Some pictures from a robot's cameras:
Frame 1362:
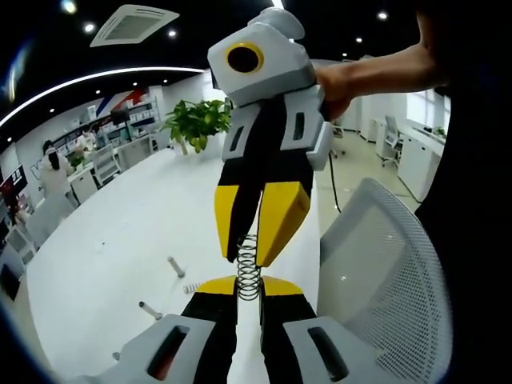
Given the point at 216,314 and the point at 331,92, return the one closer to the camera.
The point at 216,314.
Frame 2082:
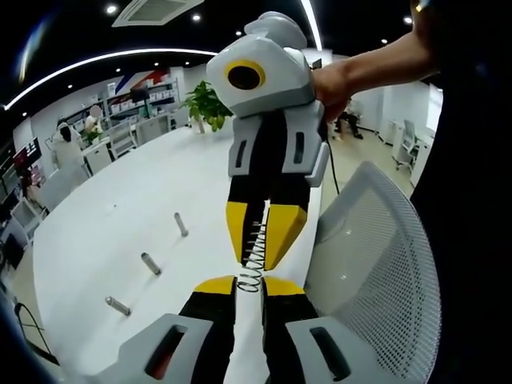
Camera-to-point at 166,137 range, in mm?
~1071 mm.
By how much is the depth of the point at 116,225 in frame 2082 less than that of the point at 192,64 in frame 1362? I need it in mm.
3870 mm.
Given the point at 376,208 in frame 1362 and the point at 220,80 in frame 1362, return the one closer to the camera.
The point at 220,80 in frame 1362.
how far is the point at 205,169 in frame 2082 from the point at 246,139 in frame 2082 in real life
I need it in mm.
~470 mm.
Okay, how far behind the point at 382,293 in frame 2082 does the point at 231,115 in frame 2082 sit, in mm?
~660 mm.
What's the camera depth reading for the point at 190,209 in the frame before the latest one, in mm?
~478 mm.
